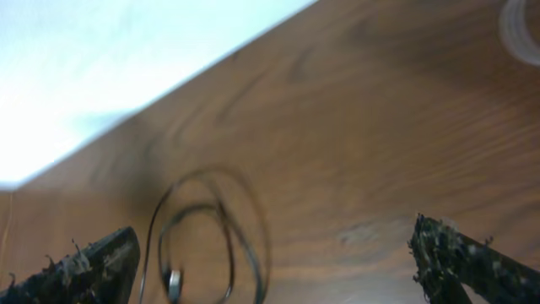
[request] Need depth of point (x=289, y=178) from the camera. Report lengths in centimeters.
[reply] 35.2 centimeters.
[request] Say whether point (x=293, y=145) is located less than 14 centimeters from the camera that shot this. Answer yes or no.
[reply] No.
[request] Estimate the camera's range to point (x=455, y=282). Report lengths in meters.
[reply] 0.076 meters.
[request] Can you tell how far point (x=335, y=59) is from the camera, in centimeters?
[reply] 34.7 centimeters.
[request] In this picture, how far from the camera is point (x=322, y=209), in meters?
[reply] 0.321 meters.
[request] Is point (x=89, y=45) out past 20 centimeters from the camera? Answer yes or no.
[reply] Yes.
